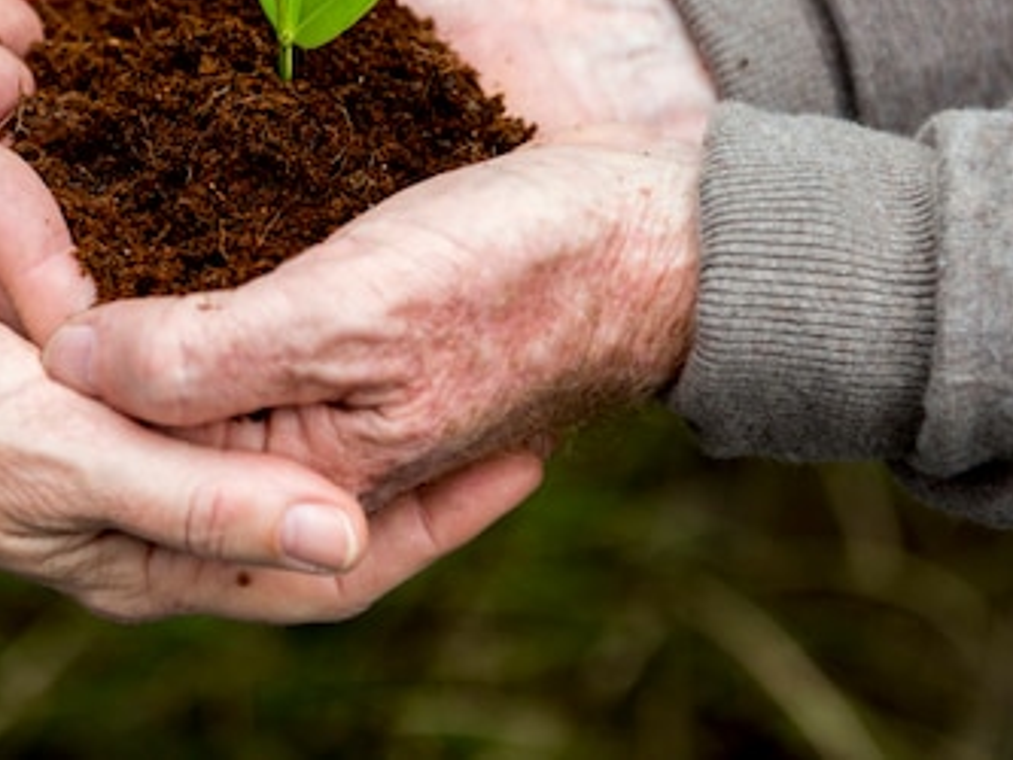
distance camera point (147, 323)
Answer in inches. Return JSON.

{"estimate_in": 23.1}

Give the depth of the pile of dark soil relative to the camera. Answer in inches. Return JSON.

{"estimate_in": 24.7}

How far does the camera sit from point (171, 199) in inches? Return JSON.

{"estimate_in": 24.8}

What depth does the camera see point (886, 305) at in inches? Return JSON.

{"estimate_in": 23.9}

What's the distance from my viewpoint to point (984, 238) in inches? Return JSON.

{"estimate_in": 23.7}

